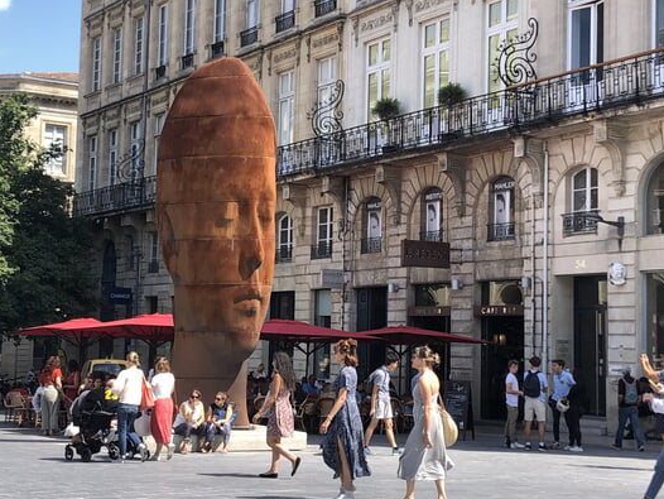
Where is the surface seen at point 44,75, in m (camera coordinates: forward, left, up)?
(64.98, 15.85, 9.61)

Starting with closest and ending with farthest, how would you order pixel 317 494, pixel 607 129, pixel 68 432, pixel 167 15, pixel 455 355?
pixel 317 494 → pixel 68 432 → pixel 607 129 → pixel 455 355 → pixel 167 15

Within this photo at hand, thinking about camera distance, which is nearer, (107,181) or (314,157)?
(314,157)

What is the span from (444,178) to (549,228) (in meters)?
4.00

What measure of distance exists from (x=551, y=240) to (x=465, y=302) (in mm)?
3271

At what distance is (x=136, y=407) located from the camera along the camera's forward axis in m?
17.7

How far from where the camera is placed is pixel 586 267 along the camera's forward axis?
25.8m

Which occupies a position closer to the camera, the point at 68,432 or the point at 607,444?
the point at 68,432

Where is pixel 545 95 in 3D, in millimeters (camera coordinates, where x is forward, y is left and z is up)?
(26661, -4865, 3502)

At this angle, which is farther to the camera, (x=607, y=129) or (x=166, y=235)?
(x=607, y=129)

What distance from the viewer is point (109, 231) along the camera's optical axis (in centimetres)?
4681

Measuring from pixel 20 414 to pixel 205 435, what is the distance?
335 inches

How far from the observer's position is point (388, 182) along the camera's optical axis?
31629 mm

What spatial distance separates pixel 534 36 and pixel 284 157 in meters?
10.7

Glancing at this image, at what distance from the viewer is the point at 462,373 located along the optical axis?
2901 cm

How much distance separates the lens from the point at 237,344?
20077mm

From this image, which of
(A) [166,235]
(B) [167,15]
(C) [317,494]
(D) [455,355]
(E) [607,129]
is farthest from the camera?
(B) [167,15]

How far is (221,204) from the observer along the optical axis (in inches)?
791

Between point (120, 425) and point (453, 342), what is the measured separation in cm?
1279

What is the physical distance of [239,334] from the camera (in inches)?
790

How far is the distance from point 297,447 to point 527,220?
9974mm

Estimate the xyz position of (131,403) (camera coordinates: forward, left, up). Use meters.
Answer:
(17.54, 2.98, -2.30)

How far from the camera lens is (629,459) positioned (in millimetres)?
20042
